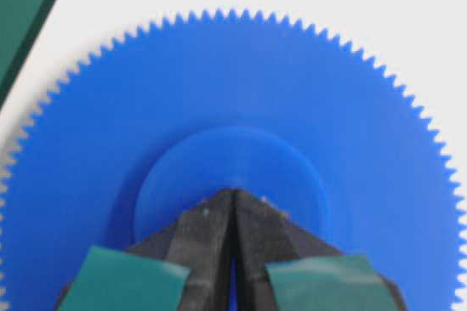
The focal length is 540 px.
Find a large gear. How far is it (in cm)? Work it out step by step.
Position in the image: (317, 132)
Opposite edges: (11, 176), (449, 177)
Size in the image = sqrt((449 - 11)**2 + (177 - 176)**2) = 438 px
Real size ~ 10.4 cm
Distance from the camera = focal length * real size / size in the image = 540 * 10.4 / 438 = 12.8 cm
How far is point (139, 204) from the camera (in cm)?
13.0
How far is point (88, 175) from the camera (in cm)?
12.9
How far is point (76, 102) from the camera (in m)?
0.13
